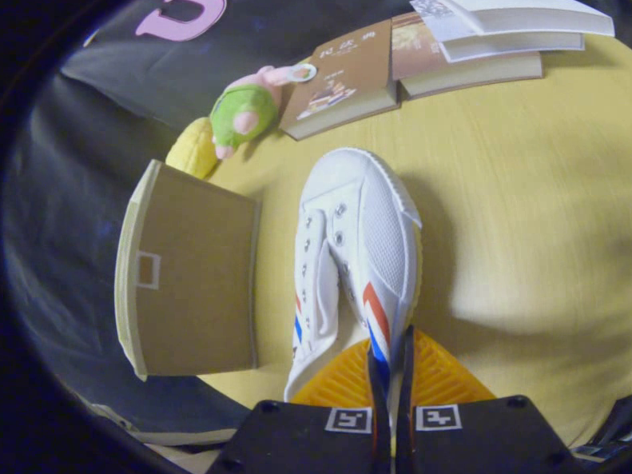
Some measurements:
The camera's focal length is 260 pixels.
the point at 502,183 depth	17.3 cm
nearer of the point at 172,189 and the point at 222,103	the point at 172,189
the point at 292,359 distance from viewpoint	29.4 cm
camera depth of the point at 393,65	24.2 cm
